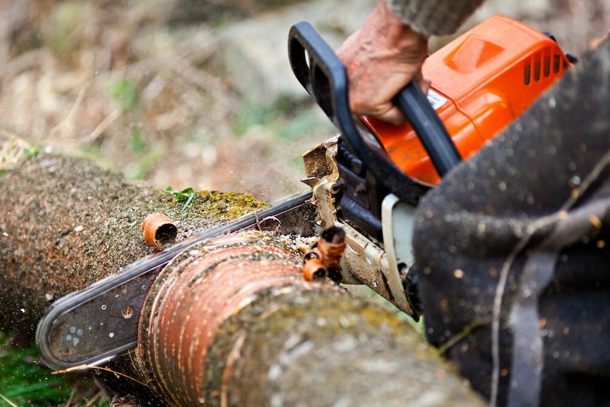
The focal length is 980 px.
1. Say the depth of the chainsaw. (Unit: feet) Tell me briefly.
Looks like 4.2 feet.
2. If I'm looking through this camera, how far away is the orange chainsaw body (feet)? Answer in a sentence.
The camera is 4.0 feet from the orange chainsaw body.
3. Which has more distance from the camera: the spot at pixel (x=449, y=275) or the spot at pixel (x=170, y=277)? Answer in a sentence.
The farther one is the spot at pixel (x=170, y=277).
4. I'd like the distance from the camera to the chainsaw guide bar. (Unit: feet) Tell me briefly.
Close to 4.3 feet.
